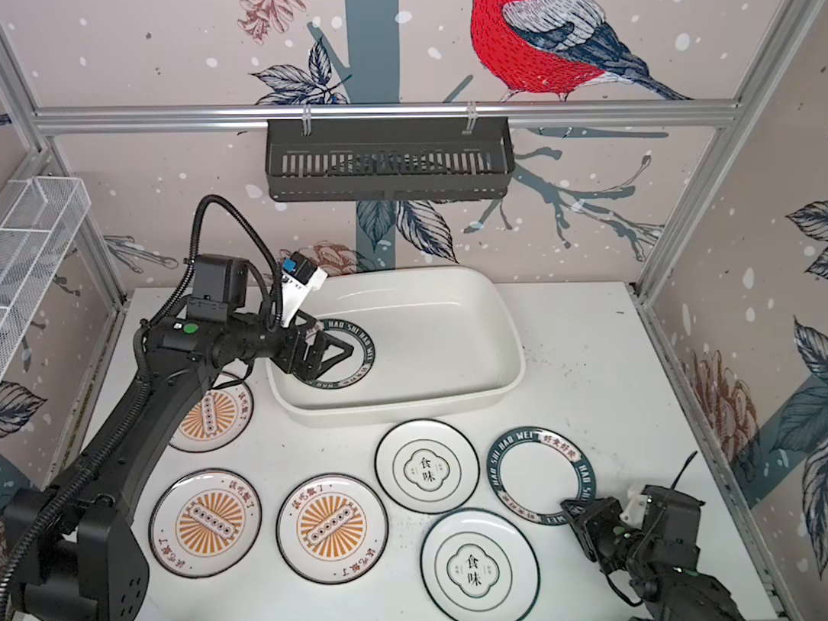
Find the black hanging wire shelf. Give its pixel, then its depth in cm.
(334, 160), 95.7 cm
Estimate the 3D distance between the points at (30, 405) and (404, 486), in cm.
66.8
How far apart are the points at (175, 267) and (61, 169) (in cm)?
29.6
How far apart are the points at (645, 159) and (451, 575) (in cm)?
82.6
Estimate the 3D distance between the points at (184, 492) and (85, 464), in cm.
48.7
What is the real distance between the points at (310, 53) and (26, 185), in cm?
50.9
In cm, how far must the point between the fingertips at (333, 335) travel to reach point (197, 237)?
24.7
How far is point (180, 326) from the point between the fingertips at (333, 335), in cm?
25.7
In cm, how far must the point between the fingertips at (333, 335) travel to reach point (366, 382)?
27.7
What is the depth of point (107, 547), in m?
0.426
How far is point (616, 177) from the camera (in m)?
1.067
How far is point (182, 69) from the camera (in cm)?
91.3
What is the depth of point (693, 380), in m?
1.112
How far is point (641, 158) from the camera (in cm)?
103.9
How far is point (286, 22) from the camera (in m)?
0.864
